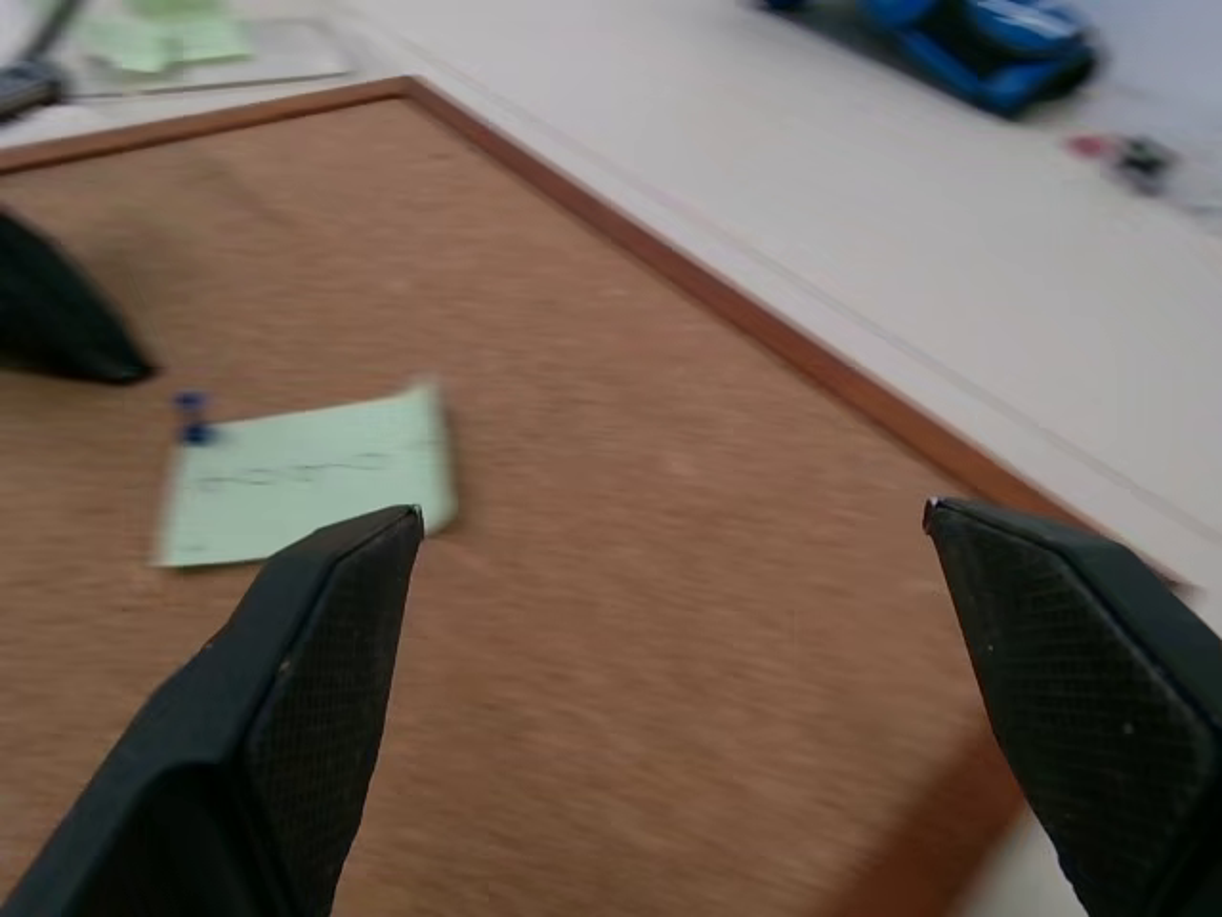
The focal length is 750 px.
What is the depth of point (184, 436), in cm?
20.1
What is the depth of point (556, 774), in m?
0.149
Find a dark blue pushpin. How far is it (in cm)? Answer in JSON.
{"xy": [188, 402], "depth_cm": 21.2}
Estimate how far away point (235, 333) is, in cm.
23.4
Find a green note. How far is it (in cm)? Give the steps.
Position in the image: (273, 478)
Edges: (167, 499), (447, 454)
Apparent size = sqrt((447 - 167)**2 + (499 - 454)**2) = 284 px
Actual size ~ 7.1 cm
Distance from the camera = focal length * actual size / apparent size = 750 * 7.1 / 284 = 18.8 cm
